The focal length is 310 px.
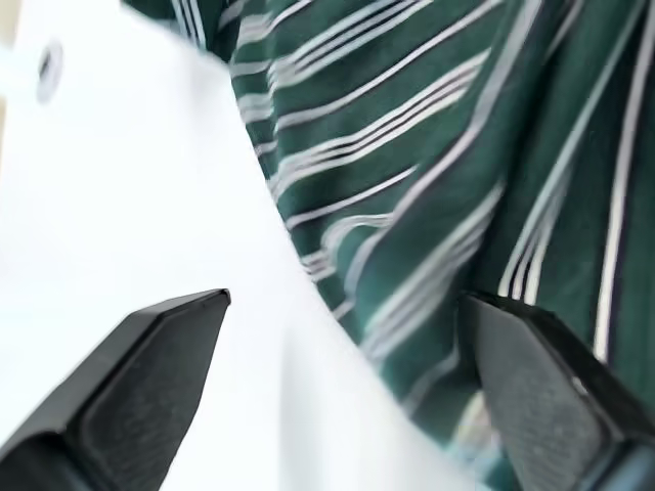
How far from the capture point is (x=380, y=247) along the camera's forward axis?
0.296ft

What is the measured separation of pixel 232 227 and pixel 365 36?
3.86 inches

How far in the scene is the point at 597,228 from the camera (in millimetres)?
81

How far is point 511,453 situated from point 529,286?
0.042 meters

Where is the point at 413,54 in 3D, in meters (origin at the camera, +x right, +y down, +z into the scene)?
(0.028, -0.075, 0.109)

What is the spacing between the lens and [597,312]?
83mm

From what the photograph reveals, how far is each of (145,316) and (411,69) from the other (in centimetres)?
11.3

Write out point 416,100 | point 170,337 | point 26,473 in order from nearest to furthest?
point 26,473 → point 170,337 → point 416,100

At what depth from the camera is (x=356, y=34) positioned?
0.115 metres

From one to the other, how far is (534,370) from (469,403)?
2.6cm

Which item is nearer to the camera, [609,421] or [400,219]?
[609,421]

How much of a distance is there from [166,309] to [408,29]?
4.70 inches

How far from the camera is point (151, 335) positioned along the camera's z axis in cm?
6.3

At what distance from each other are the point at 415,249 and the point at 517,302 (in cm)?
2.8

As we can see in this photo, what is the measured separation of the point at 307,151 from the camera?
0.394 ft

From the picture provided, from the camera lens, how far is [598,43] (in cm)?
7.4

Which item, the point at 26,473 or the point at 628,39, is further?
the point at 628,39

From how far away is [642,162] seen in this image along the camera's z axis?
2.98 inches

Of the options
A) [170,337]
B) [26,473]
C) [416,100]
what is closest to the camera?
[26,473]

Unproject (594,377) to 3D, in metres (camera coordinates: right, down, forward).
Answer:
(0.045, 0.019, 0.054)

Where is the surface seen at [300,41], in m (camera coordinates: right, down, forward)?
(-0.014, -0.092, 0.126)

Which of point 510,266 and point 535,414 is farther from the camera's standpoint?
point 510,266

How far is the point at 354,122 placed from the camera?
0.111 meters
